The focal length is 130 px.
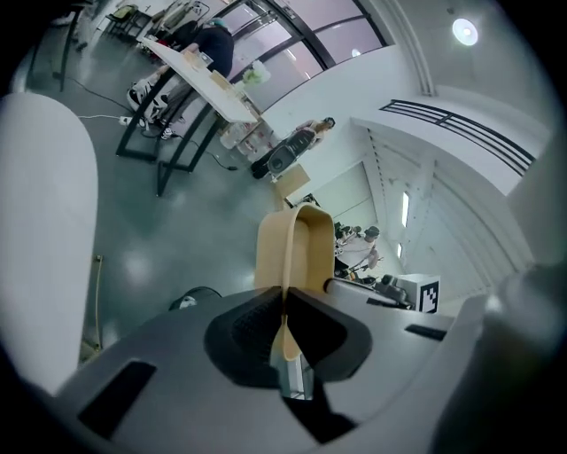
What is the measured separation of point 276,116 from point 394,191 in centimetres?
329.8

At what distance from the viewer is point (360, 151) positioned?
2732mm

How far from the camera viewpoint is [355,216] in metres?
4.435

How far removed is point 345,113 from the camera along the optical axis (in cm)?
212.7

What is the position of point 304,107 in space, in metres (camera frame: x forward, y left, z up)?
(2.070, -0.439, 2.245)

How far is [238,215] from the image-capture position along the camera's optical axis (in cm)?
131.7

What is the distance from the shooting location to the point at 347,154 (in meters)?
2.813

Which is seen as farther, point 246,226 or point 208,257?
point 246,226

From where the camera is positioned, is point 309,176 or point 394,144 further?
point 309,176

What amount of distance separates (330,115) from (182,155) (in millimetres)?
2741

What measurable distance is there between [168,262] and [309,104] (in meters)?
3.108

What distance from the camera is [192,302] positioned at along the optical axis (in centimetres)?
53.9

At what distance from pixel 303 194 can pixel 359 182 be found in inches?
67.10

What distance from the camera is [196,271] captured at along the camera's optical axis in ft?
2.314

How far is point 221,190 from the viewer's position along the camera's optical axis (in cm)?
125.4

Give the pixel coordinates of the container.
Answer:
[297,252]

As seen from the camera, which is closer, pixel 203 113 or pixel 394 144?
pixel 203 113

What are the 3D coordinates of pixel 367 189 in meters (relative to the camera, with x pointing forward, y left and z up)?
(3.661, -2.649, 1.095)
